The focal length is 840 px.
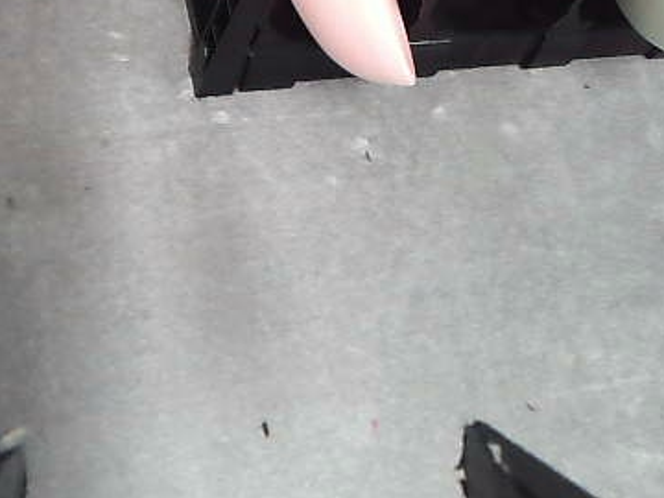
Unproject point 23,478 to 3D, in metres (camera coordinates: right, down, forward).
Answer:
(-0.045, 0.034, 0.119)

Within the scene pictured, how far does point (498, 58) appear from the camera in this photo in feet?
1.27

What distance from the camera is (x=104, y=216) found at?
309 mm

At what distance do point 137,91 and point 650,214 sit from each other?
0.24 m

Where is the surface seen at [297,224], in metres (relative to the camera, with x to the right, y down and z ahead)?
(-0.014, -0.010, 0.337)

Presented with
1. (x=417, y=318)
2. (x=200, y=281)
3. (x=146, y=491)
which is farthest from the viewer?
(x=417, y=318)

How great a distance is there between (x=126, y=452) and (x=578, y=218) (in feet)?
0.73

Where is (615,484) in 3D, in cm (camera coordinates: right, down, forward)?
(11.3, 9.5, 35.1)

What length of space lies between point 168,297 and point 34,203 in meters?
0.06

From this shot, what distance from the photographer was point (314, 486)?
0.31 meters

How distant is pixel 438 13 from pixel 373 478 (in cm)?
19.1

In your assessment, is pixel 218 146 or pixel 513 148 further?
pixel 513 148

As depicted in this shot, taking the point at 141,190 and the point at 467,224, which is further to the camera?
the point at 467,224

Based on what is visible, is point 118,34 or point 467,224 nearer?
point 118,34

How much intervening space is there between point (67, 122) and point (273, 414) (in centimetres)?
13.7

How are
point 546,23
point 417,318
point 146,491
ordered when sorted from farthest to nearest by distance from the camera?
point 546,23
point 417,318
point 146,491

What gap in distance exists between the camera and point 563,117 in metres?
0.40

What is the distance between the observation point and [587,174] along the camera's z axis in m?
0.40

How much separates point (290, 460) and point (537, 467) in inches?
8.25

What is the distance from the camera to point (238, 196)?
0.33 metres

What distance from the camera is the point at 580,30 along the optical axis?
383mm

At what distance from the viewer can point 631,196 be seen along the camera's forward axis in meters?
0.40

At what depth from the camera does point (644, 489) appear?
0.35 metres
